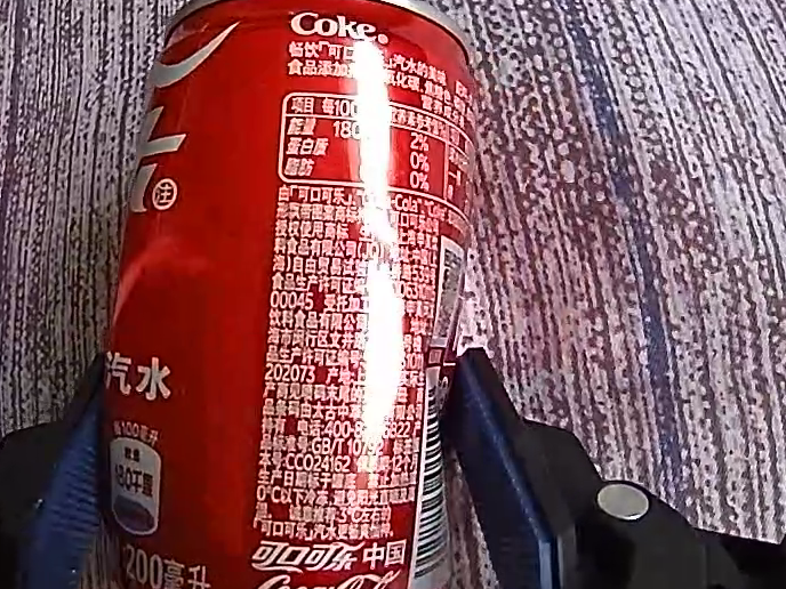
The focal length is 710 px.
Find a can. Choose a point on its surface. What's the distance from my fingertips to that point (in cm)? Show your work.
Where the fingertips would meet: pixel (294, 388), depth ≈ 12.9 cm
Can: pixel (297, 227), depth ≈ 10.1 cm
Ahead = object depth - fingertip depth = 10.1 - 12.9 = -2.8 cm
Right of the fingertips ≈ 0.0 cm
Down from the fingertips ≈ -3.2 cm
Distance = sqrt(ahead^2 + right^2 + down^2) = sqrt((-2.8)^2 + 0.0^2 + (-3.2)^2) = 4.3 cm
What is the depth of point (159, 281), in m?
0.104
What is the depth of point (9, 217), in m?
0.193
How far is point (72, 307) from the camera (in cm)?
17.4
